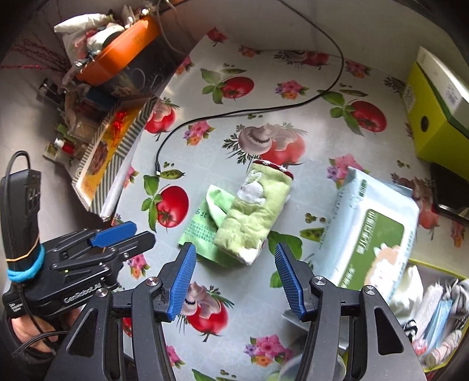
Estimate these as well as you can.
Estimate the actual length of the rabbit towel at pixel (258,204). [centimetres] 10.7 cm
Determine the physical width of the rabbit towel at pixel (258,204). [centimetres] 5.2 cm
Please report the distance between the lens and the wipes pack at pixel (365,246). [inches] 4.7 in
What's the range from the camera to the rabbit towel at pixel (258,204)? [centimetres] 18.8 cm
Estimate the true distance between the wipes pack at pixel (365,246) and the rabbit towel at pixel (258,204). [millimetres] 116 mm
